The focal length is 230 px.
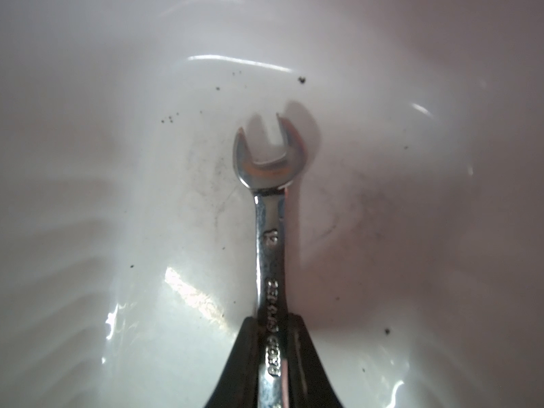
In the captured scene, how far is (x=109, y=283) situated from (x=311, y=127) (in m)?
0.10

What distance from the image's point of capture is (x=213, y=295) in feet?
0.33

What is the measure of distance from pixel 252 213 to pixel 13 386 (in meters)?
0.09

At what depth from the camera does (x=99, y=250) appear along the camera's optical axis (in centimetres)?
9.5

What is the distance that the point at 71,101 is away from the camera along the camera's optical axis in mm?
83

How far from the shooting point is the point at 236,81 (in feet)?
0.27

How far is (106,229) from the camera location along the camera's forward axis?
0.09 m

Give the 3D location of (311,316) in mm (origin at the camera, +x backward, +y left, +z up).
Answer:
(-97, -17, -44)

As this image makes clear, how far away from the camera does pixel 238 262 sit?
0.10 metres

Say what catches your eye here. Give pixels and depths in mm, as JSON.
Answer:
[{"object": "box floor", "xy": [90, 177], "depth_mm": 89}, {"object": "small silver open-end wrench", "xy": [268, 212], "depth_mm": 88}]

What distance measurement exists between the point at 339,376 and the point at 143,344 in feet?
0.29

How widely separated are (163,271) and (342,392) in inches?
3.76

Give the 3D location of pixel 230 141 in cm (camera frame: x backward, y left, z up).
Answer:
(-8.8, 1.6, 2.2)

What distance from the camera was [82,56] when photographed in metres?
0.08

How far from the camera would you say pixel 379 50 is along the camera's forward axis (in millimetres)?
77
